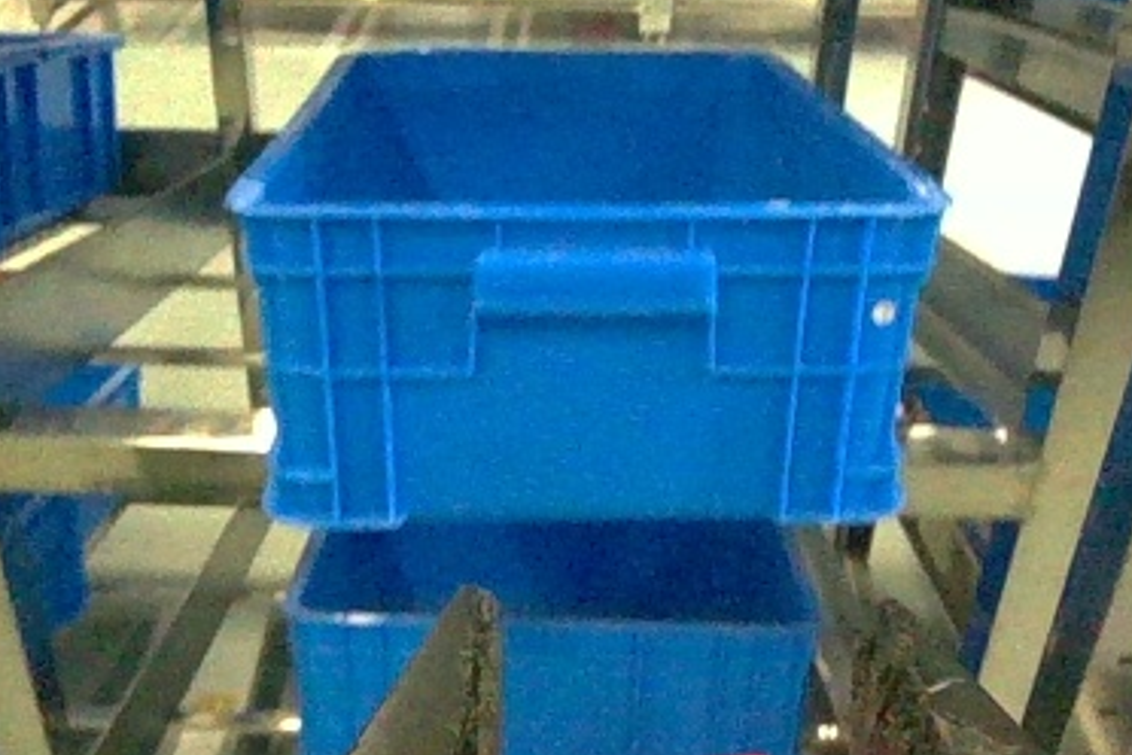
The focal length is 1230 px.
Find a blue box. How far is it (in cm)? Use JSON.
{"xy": [646, 315], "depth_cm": 53.5}
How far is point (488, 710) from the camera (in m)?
0.095
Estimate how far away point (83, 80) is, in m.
1.235
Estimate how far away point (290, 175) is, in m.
0.611
